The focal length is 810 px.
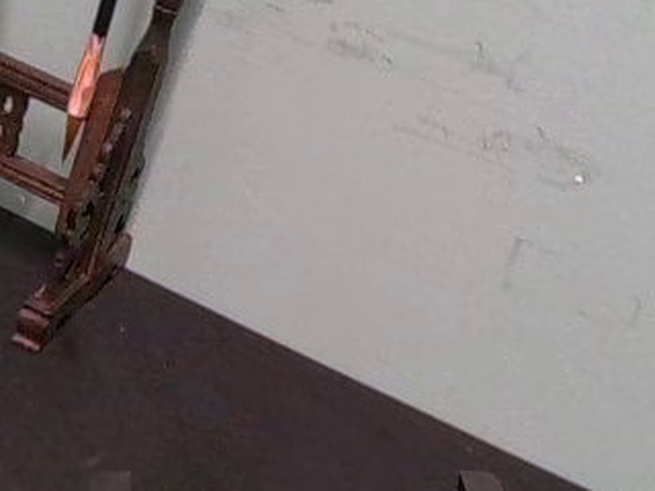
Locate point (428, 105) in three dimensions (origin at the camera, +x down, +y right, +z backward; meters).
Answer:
(-0.065, 0.046, -0.378)

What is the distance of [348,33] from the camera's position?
37.4 cm

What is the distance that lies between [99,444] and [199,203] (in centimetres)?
14.6

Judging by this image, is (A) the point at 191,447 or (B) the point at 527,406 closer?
(A) the point at 191,447

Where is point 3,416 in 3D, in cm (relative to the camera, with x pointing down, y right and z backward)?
(6.9, -13.0, -31.3)

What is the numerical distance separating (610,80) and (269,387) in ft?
0.692

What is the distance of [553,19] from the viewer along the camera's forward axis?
1.159ft

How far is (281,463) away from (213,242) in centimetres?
12.8

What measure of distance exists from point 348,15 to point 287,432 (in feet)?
0.639

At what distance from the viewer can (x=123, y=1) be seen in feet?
1.294

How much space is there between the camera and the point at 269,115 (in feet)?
1.299

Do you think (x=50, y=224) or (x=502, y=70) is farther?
(x=50, y=224)

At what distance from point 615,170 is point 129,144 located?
217 millimetres

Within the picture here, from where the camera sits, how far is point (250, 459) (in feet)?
1.149

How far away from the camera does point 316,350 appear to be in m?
0.436

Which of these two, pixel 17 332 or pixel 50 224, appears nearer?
pixel 17 332

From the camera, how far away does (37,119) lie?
16.39 inches

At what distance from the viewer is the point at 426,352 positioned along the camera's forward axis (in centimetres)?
42.2

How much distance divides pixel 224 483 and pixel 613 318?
199 mm

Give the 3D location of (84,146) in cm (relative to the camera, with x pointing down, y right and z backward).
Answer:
(-4.5, -10.9, -35.4)

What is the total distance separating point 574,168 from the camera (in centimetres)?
37.4
